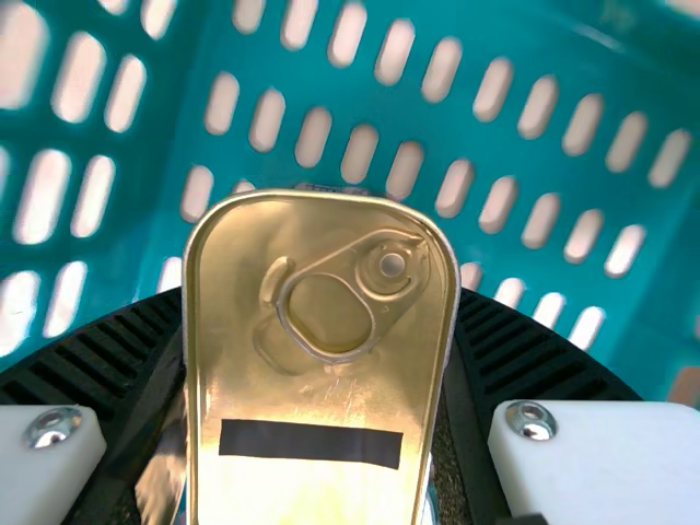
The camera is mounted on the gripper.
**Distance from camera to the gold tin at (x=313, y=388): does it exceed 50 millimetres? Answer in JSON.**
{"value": true}

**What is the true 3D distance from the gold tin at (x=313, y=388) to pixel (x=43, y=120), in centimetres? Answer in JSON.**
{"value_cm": 9.2}

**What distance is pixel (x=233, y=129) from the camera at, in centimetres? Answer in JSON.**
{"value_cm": 15.8}

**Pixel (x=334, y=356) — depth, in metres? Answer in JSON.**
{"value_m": 0.094}

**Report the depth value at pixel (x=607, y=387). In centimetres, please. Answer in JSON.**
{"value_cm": 7.7}

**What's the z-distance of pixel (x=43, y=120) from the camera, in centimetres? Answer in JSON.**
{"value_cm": 10.4}

